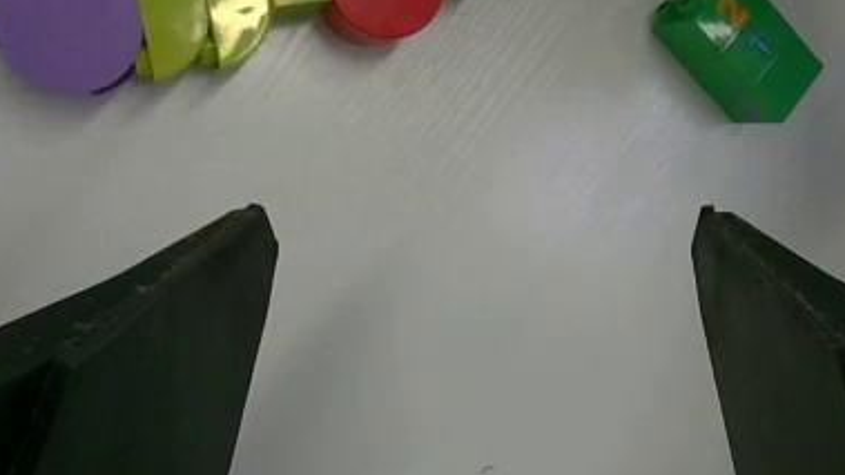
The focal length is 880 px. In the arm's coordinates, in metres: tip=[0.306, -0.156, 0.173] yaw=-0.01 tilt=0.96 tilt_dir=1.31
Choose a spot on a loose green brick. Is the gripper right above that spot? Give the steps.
Loose green brick: pixel (739, 45)
Where the gripper would land: (336, 199)
Gap right in the picture ≈ 0.149 m
Gap up in the picture ≈ 0.056 m
Picture right, in the arm's axes = (cos(yaw), sin(yaw)) = (cos(-0.01), sin(-0.01)) = (1.000, -0.010)
Picture up, in the arm's axes = (-sin(yaw), cos(yaw)) = (0.010, 1.000)
Move = gap right · picture right + gap up · picture up = 0.149 · (1.000, -0.010) + 0.056 · (0.010, 1.000) = (0.150, 0.055) m
Target = tip + move = (0.306, -0.156) + (0.150, 0.055) = (0.456, -0.101) m
Distance to move = √(0.150² + 0.055²) = 0.160 m
Lined up (within 0.02 m)? 0.160 ≥ 0.02, so no
